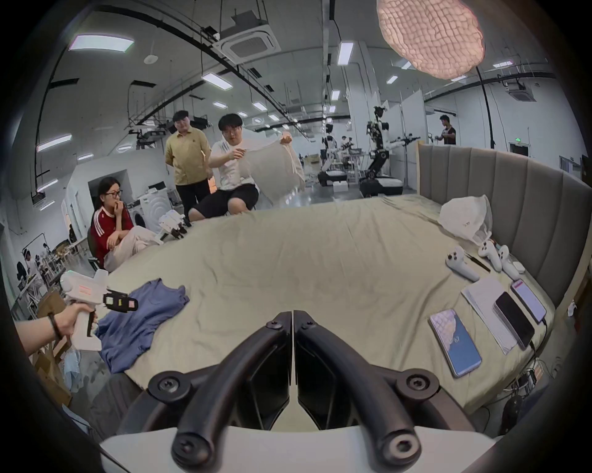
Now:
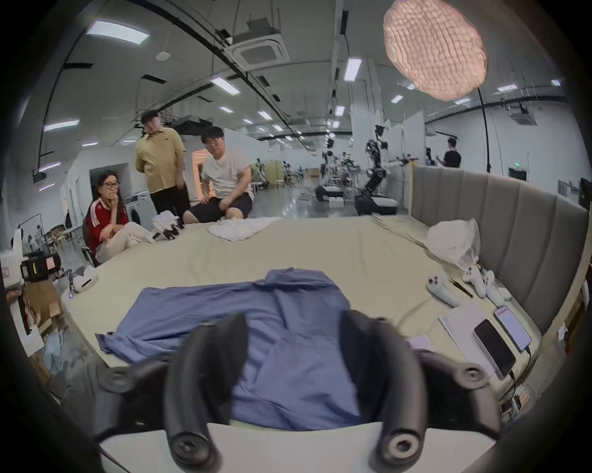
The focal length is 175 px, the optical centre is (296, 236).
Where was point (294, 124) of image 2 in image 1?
[290, 112]
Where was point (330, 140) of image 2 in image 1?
[329, 125]
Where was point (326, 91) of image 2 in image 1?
[320, 77]
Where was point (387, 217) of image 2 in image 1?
[396, 197]
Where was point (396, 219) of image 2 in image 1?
[406, 198]
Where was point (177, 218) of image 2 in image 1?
[183, 217]
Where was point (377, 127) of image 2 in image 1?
[376, 109]
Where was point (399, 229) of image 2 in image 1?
[411, 208]
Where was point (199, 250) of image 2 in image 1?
[209, 246]
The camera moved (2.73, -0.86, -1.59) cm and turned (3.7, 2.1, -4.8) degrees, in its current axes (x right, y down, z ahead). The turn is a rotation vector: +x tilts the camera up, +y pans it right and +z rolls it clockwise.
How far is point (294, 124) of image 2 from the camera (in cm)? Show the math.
Match in image 1: (290, 112)
Lens distortion: too large to triangulate
Estimated depth ≈ 695.2 cm
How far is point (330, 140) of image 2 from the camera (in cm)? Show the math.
Match in image 1: (329, 125)
Lens distortion: too large to triangulate
Estimated depth ≈ 385.1 cm
